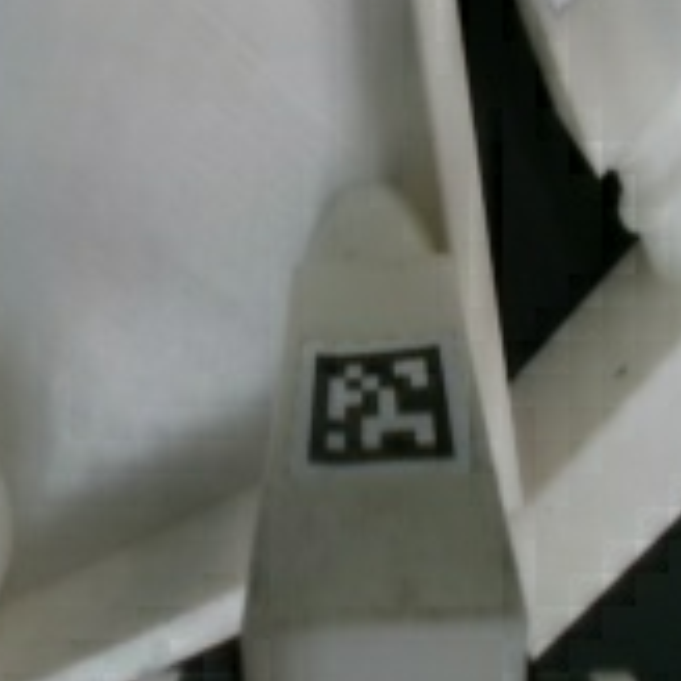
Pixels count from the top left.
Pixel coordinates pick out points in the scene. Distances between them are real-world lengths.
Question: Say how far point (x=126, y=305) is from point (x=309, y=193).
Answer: 47 mm

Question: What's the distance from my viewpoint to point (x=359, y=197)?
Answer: 146 mm

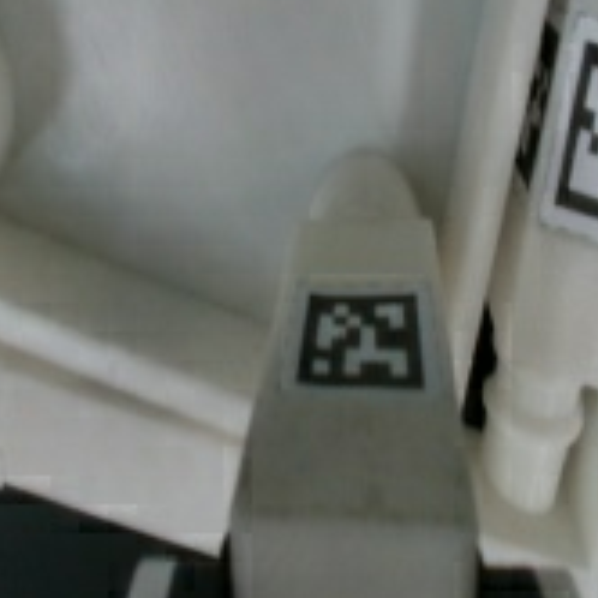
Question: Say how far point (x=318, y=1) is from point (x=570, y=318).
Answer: 71 mm

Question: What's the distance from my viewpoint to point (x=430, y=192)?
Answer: 145 mm

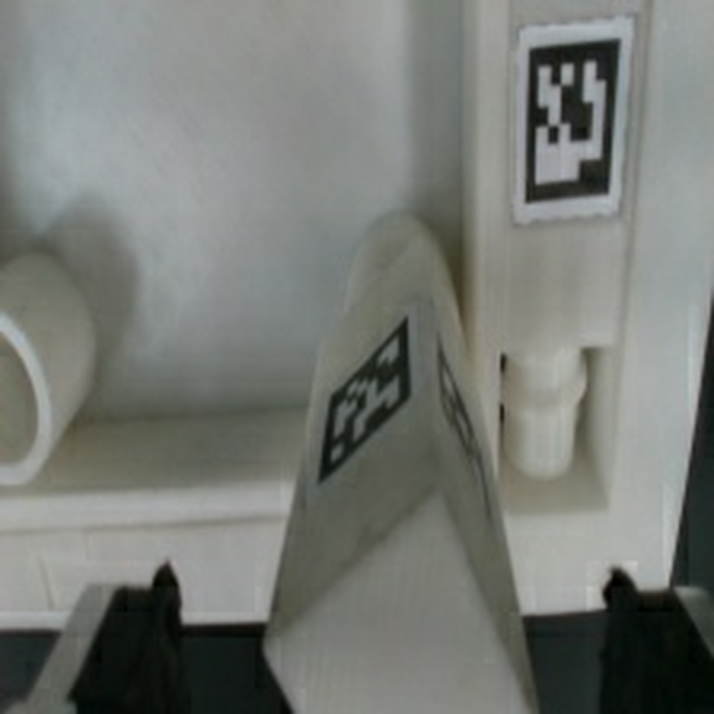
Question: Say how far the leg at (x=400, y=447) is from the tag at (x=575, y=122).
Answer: 67 mm

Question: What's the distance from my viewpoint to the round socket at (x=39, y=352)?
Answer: 135 mm

